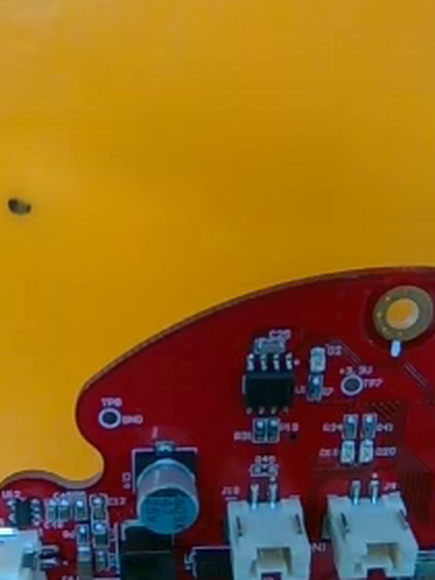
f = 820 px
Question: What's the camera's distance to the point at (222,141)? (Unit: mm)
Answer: It's roughly 143 mm from the lens.

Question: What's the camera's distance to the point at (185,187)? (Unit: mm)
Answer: It's roughly 144 mm from the lens.

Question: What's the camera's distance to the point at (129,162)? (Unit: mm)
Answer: It's roughly 142 mm from the lens.

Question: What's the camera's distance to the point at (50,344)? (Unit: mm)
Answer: It's roughly 150 mm from the lens.

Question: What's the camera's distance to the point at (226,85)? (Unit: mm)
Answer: It's roughly 140 mm from the lens.

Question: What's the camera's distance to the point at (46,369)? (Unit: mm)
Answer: It's roughly 151 mm from the lens.

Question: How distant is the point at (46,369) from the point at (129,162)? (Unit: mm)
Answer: About 42 mm, straight-line.

